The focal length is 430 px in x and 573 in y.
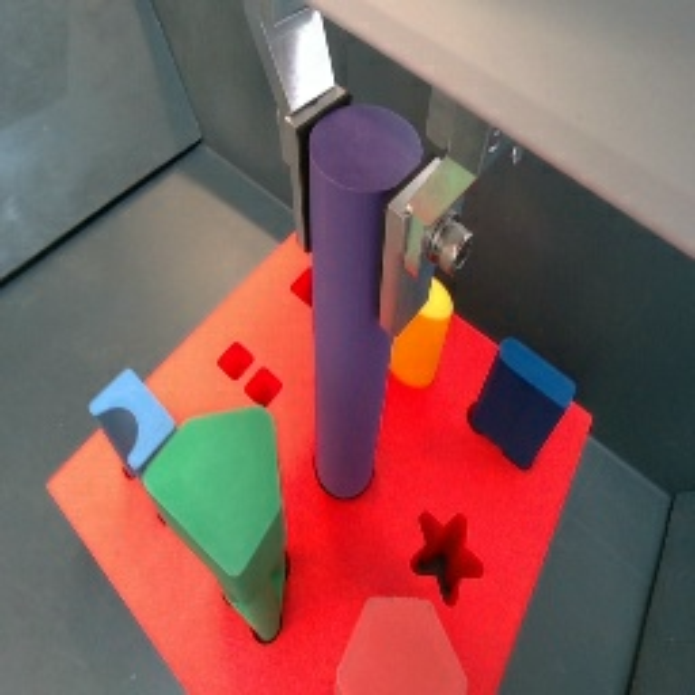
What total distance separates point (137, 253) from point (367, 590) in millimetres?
308

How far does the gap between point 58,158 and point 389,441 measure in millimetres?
364

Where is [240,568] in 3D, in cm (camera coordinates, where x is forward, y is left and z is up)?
(11.8, 2.8, -4.7)

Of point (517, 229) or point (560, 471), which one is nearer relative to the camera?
point (560, 471)

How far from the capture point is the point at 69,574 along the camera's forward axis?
25.7 centimetres

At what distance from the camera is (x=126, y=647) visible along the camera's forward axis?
0.240 metres

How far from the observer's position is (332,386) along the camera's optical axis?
0.177 m

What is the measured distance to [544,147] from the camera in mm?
68

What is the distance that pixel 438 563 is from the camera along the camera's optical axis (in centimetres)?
25.8

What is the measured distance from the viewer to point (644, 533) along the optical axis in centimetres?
28.2

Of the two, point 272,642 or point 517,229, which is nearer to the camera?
point 272,642

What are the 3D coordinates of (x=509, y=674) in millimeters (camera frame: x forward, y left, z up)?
(241, -97, -141)

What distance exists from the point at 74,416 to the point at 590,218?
370 mm

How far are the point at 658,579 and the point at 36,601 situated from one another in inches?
14.96

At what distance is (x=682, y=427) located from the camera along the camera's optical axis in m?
0.274

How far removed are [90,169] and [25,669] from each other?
1.044ft

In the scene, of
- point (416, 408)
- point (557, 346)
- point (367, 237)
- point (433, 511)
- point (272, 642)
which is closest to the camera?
point (367, 237)

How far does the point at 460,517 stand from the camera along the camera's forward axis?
0.235 metres

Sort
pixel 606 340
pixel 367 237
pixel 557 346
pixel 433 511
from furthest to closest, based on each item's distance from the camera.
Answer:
pixel 557 346 → pixel 606 340 → pixel 433 511 → pixel 367 237

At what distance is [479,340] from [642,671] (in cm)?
16.7

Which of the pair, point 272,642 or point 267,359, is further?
point 267,359

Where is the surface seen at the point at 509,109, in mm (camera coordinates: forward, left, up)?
(69, -28, 29)

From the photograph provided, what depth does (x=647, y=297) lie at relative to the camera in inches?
10.31
